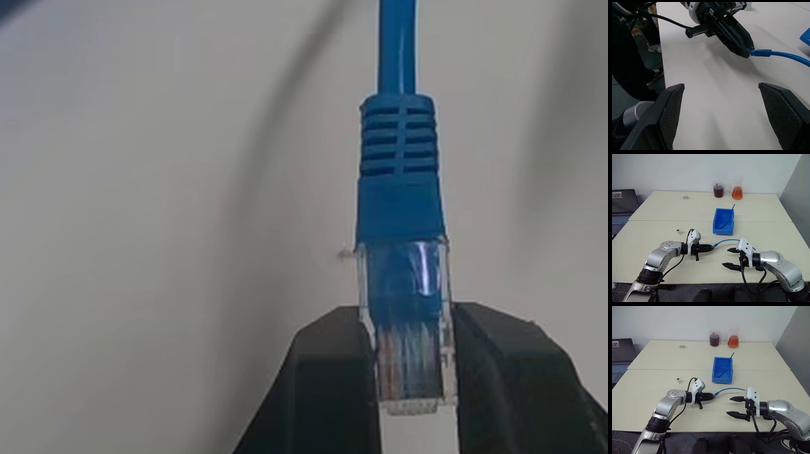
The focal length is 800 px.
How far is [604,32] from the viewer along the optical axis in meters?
0.212

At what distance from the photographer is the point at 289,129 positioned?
0.187 m

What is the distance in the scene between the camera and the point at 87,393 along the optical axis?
0.146m

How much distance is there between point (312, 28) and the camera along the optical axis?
204 millimetres

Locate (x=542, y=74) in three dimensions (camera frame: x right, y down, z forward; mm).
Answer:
(61, -39, 199)

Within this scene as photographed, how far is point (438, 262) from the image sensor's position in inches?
3.71

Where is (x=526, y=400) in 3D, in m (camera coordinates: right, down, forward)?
(0.020, 0.016, 0.071)

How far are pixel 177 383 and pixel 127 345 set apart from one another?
0.042 feet

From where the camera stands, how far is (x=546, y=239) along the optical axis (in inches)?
6.67

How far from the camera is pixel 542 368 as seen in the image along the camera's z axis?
2.94 inches

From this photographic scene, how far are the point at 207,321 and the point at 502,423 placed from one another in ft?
0.309

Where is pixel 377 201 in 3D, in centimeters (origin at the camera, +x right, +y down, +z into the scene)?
(0.9, -0.3, 9.8)

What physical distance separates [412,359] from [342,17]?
135 millimetres

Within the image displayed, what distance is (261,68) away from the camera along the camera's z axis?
7.74 inches

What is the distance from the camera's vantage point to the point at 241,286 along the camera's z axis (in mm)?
162

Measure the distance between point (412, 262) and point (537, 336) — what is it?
0.018m
